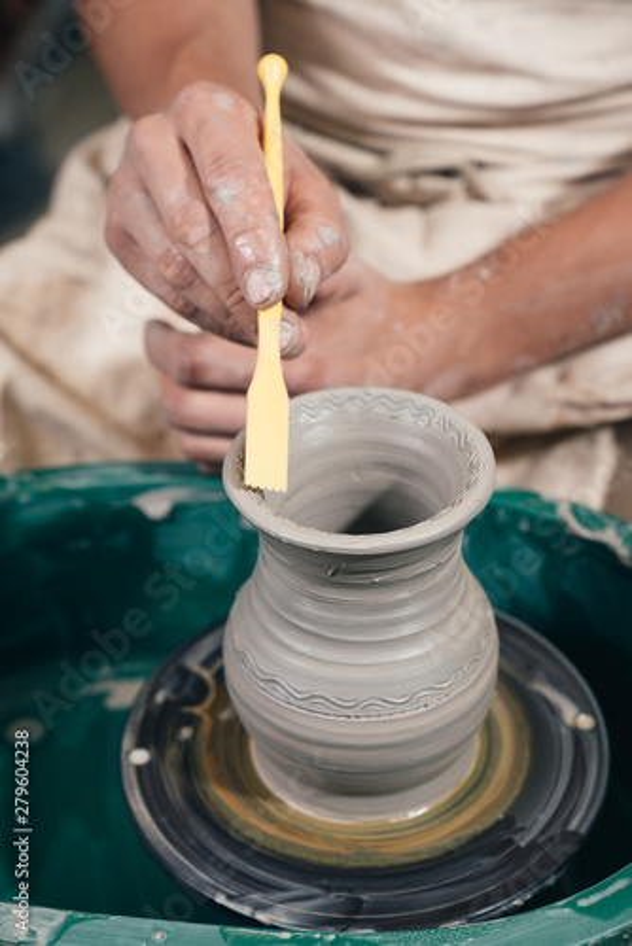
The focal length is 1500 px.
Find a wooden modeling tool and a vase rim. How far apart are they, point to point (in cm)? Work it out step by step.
Wooden modeling tool: at (267, 350), depth ≈ 68.4 cm
Vase rim: at (375, 540), depth ≈ 64.1 cm
Difference in the image plane ≈ 9.7 cm
Depth difference = 68.4 − 64.1 = 4.3 cm
Total distance = √(difference in the image plane² + depth difference²) = √(9.7² + 4.3²) = 10.6 cm
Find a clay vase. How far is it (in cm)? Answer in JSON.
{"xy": [364, 608], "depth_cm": 67.6}
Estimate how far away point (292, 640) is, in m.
0.69
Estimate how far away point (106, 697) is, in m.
0.90
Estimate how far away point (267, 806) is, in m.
0.74
